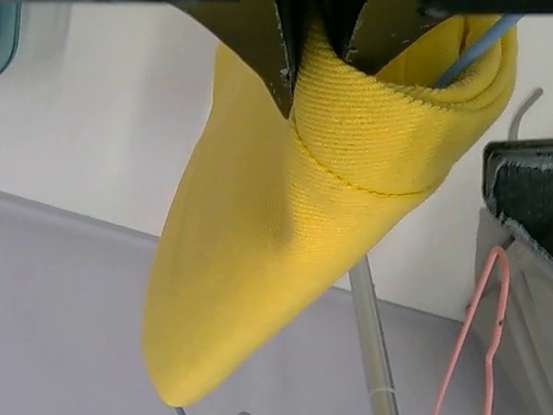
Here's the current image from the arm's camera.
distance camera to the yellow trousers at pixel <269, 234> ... 15cm
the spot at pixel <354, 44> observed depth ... 9cm
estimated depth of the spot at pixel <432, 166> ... 11cm
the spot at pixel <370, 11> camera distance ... 7cm
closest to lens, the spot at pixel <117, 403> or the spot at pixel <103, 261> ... the spot at pixel <117, 403>
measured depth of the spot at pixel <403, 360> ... 73cm
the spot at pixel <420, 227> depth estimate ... 66cm
